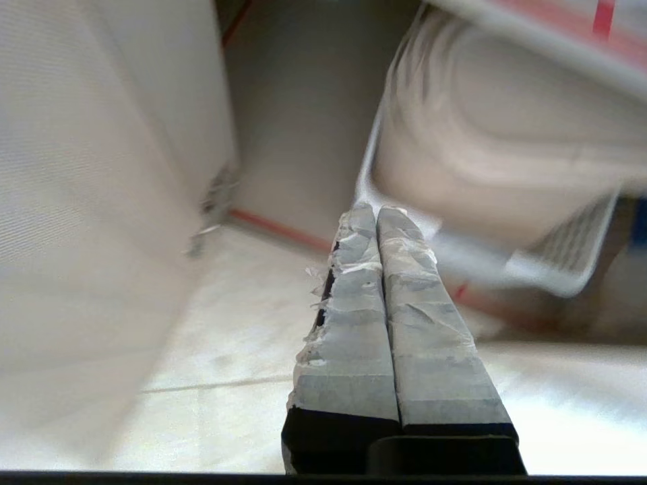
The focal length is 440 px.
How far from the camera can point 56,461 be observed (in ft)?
1.317

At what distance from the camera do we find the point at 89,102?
0.213 metres

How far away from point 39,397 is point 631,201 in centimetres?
60.4

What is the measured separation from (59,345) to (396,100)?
306mm

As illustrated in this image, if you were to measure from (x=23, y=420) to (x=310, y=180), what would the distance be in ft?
1.406

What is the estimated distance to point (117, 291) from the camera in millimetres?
351

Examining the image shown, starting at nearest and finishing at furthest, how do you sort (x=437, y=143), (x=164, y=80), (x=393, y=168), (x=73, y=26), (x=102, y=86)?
(x=73, y=26) → (x=102, y=86) → (x=164, y=80) → (x=437, y=143) → (x=393, y=168)

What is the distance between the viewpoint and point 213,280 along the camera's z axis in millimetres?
662

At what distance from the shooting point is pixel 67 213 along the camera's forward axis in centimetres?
23.9

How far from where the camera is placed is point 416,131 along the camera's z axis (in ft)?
1.103

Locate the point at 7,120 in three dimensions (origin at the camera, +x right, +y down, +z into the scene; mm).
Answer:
(-121, -47, 171)

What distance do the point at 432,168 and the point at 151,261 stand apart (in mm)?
257

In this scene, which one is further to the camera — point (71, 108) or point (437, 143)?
point (437, 143)

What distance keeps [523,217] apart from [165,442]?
0.548 metres

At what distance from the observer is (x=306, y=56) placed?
2.203ft

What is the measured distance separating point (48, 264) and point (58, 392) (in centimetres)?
14.4

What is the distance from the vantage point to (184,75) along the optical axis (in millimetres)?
309

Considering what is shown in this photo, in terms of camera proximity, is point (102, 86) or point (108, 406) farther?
point (108, 406)

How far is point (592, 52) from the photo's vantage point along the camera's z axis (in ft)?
0.756

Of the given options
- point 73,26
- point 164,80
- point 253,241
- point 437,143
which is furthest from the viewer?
point 253,241

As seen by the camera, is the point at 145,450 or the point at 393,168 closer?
the point at 393,168

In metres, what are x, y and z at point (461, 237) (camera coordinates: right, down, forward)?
(0.140, -0.005, 0.439)

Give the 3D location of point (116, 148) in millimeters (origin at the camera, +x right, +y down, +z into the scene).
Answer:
(-120, -54, 256)
